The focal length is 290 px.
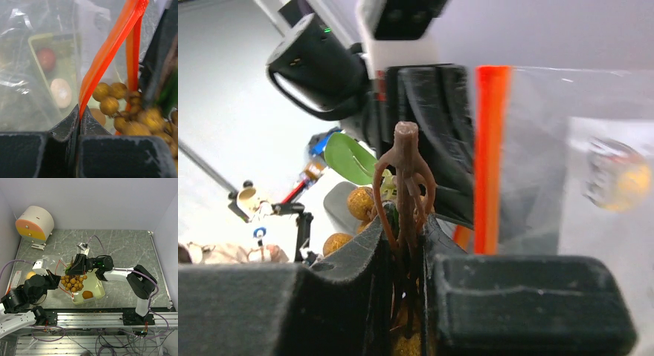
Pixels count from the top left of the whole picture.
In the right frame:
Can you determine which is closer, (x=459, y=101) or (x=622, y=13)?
(x=459, y=101)

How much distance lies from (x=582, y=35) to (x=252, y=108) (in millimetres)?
2819

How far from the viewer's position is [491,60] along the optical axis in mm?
560

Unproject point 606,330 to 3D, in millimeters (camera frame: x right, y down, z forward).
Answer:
(22, 18, 34)

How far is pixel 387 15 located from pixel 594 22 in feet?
1.361

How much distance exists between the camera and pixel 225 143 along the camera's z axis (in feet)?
7.998

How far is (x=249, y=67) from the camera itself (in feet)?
8.580

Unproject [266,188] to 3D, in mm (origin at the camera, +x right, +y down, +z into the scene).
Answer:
(-1410, 117, 2634)

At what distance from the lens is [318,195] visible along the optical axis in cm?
270.0

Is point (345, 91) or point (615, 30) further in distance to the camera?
point (615, 30)

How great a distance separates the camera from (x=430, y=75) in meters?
0.184

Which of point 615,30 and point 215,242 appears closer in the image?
point 615,30

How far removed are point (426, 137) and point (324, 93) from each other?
0.367ft

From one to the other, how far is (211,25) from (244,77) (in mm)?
463

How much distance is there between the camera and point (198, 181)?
2.247 m

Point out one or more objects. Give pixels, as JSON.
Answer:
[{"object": "green leaf", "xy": [353, 159]}]

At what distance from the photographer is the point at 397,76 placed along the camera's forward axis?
0.184m

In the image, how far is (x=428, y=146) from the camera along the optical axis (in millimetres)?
187
